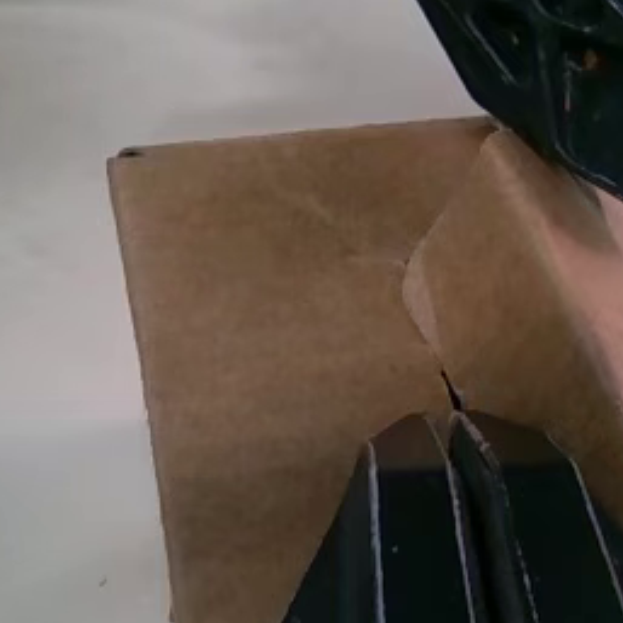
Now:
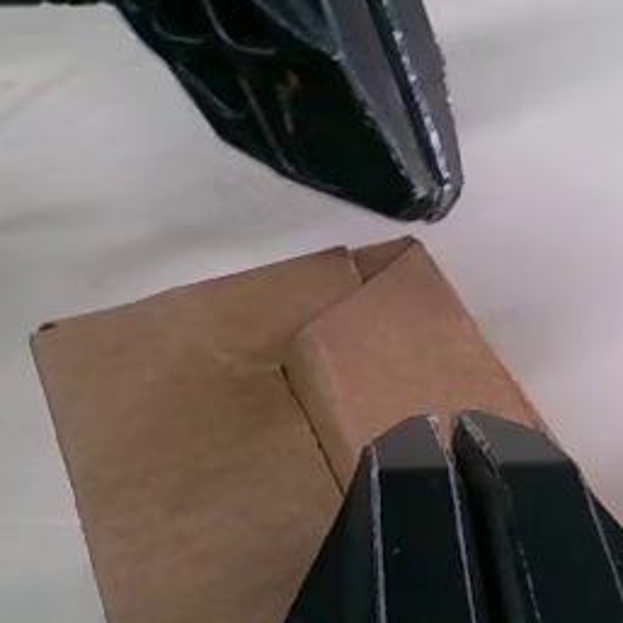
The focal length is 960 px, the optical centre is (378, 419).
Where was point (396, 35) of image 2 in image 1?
moved
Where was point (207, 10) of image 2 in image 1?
moved
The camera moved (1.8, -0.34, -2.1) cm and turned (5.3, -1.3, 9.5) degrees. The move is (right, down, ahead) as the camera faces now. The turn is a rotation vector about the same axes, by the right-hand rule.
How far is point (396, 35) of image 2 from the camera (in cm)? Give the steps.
In image 1: it moved, so can't triangulate
Depth ~ 10.7 cm
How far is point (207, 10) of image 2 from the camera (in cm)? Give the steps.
In image 1: it moved, so can't triangulate
Depth ~ 11.2 cm
